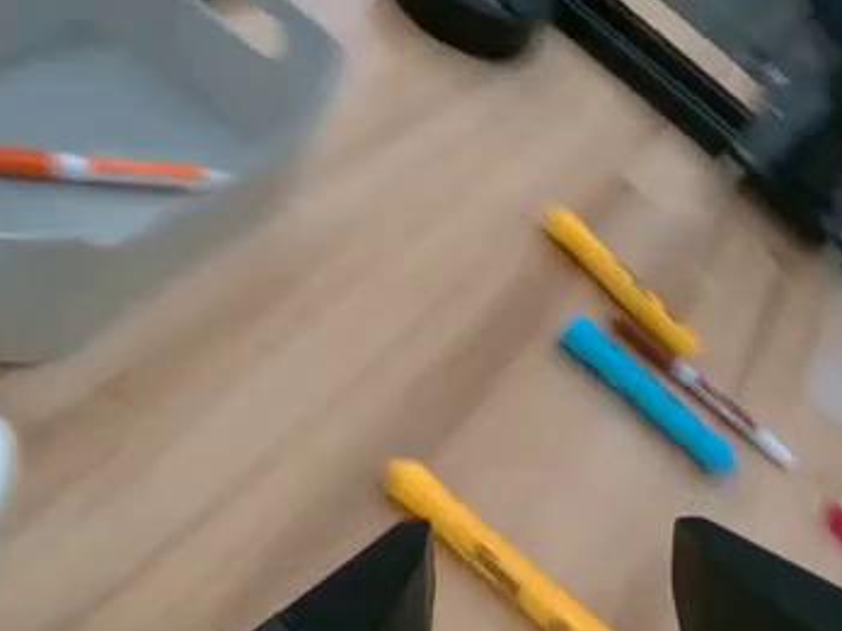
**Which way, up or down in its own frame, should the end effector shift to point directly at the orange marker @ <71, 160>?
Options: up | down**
up

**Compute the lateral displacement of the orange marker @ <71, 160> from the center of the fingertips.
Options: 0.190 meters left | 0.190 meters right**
0.190 meters left

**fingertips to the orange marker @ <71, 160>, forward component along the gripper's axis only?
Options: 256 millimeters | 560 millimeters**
256 millimeters

